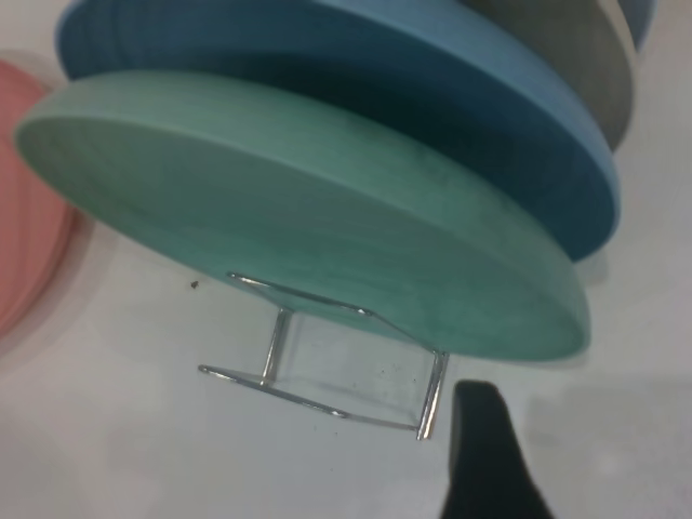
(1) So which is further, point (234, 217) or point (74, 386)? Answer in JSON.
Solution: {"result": "point (74, 386)"}
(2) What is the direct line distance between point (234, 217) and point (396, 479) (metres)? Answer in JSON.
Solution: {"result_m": 0.172}
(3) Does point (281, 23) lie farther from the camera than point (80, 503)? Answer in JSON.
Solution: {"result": false}
